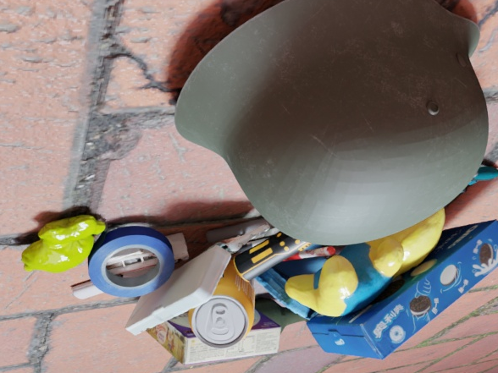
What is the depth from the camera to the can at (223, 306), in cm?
97.6
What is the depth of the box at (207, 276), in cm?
91.6
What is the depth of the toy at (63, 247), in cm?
81.1
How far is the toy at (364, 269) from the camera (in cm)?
97.7
